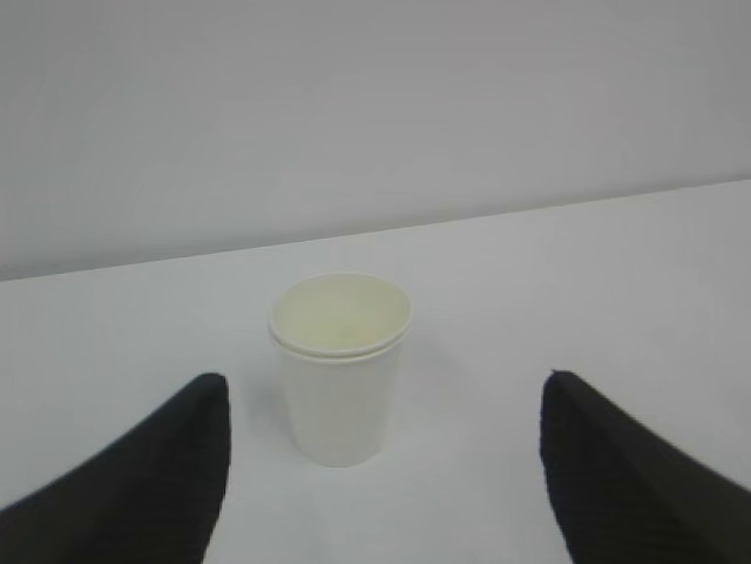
With 23 cm more along my pointing direction, would I still be short of the small white paper cup at x=342, y=366?
no
Determine the left-right offset of the small white paper cup at x=342, y=366 from the fingertips. Reply in plain English.
1.9 cm to the left.
